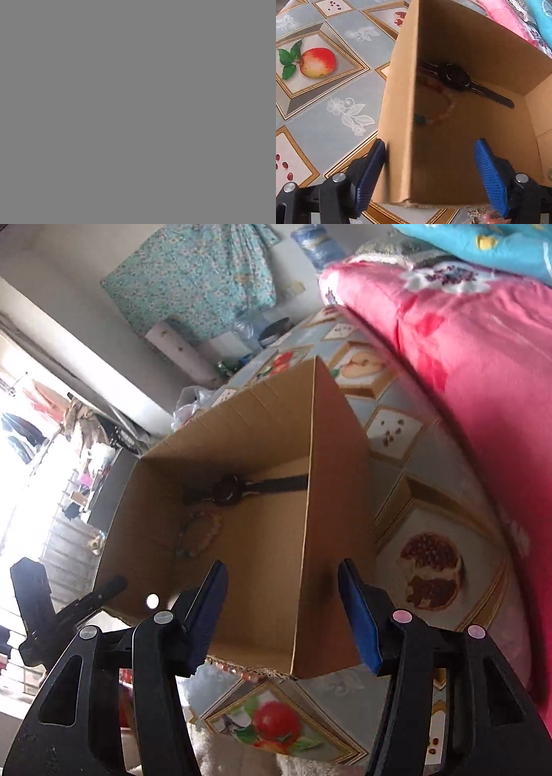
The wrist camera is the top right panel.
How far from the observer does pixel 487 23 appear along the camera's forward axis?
0.209 metres

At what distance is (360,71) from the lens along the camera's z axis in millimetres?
227

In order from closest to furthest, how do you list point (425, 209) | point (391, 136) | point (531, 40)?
point (391, 136)
point (425, 209)
point (531, 40)

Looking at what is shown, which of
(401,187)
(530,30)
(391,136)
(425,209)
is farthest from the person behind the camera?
(530,30)

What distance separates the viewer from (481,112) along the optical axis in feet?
0.860

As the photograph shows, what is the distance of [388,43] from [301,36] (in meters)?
0.143

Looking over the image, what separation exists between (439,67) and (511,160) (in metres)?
0.183

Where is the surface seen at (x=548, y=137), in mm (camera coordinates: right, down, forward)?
(242, 52, 255)

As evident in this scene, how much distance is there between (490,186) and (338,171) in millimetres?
142

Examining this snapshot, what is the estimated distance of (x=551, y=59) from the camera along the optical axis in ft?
0.788

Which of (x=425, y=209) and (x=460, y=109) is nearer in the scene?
(x=425, y=209)

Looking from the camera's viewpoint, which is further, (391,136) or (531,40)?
(531,40)

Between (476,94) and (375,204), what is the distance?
22.0 cm

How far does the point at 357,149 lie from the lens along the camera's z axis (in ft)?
0.590

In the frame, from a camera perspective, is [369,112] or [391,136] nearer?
[391,136]

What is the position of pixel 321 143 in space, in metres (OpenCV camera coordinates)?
(-0.097, 0.034, 0.168)

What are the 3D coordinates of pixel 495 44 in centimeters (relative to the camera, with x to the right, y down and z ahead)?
(12.3, -10.1, 23.7)

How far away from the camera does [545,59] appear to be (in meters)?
0.242

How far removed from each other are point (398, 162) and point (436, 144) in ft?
0.412

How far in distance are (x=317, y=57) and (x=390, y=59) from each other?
0.107m

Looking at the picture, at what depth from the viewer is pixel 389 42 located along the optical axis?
0.272 metres

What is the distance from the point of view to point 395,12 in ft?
1.057

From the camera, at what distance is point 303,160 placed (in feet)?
0.498
